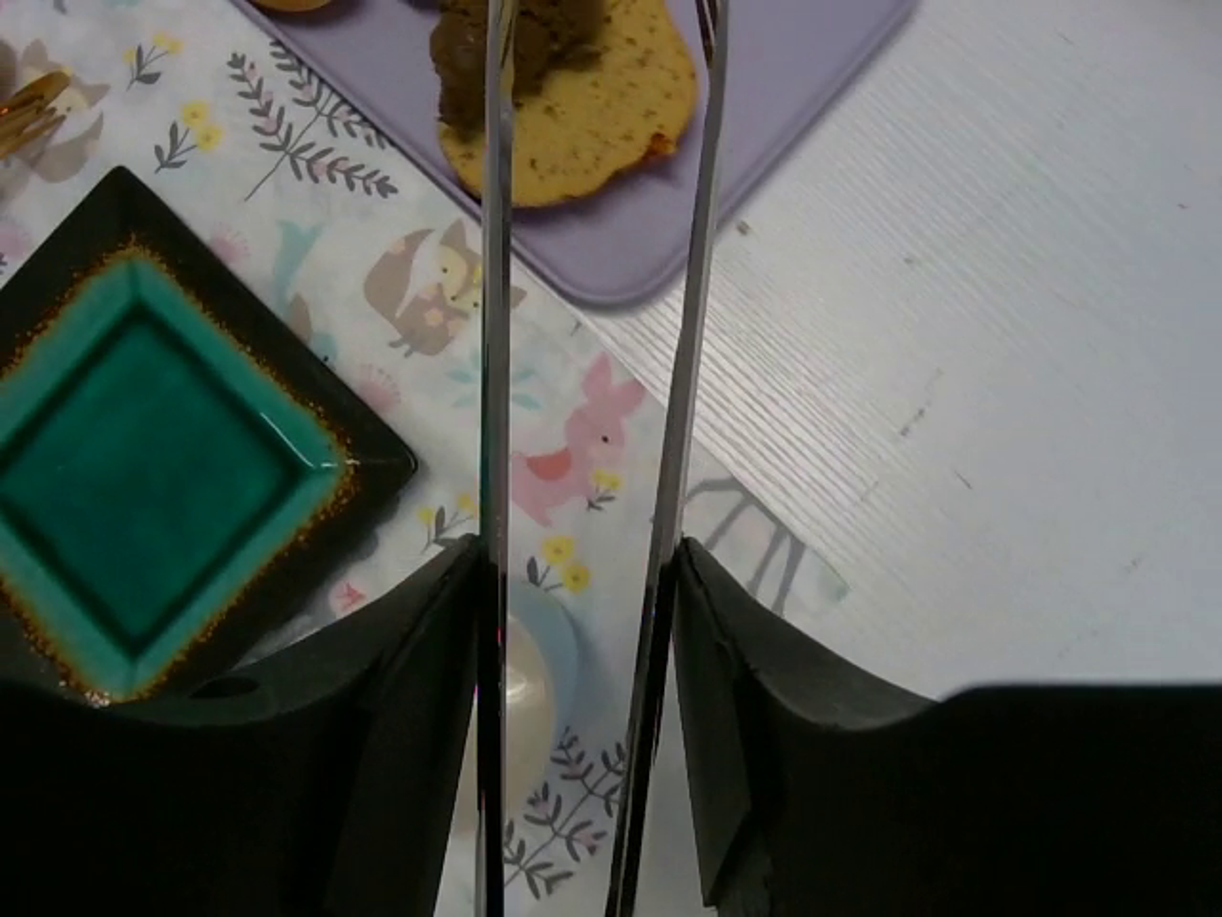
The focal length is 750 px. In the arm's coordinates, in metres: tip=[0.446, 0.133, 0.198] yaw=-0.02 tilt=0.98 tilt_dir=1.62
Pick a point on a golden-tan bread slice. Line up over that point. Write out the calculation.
Golden-tan bread slice: at (573, 115)
Where the gripper would land: (639, 543)
Error right in the image ≈ -0.027 m
Error up in the image ≈ 0.180 m
Image right, in the arm's axes = (cos(yaw), sin(yaw)) = (cos(-0.02), sin(-0.02)) = (1.000, -0.020)
Image up, in the arm's axes = (-sin(yaw), cos(yaw)) = (0.020, 1.000)
Move = error right · image right + error up · image up = -0.027 · (1.000, -0.020) + 0.180 · (0.020, 1.000) = (-0.023, 0.181) m
Goal = tip + move = (0.446, 0.133) + (-0.023, 0.181) = (0.423, 0.314) m
Length of the move = √((-0.023)² + 0.181²) = 0.182 m
Lined up to begin with (within 0.02 m)? 0.182 ≥ 0.02, so no
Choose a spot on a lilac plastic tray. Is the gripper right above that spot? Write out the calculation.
Lilac plastic tray: at (802, 77)
Where the gripper would land: (639, 543)
Error right in the image ≈ 0.072 m
Error up in the image ≈ 0.204 m
Image right, in the arm's axes = (cos(yaw), sin(yaw)) = (cos(-0.02), sin(-0.02)) = (1.000, -0.020)
Image up, in the arm's axes = (-sin(yaw), cos(yaw)) = (0.020, 1.000)
Move = error right · image right + error up · image up = 0.072 · (1.000, -0.020) + 0.204 · (0.020, 1.000) = (0.076, 0.203) m
Goal = tip + move = (0.446, 0.133) + (0.076, 0.203) = (0.522, 0.336) m
Length of the move = √(0.076² + 0.203²) = 0.217 m
Lined up (within 0.02 m)? 0.217 ≥ 0.02, so no
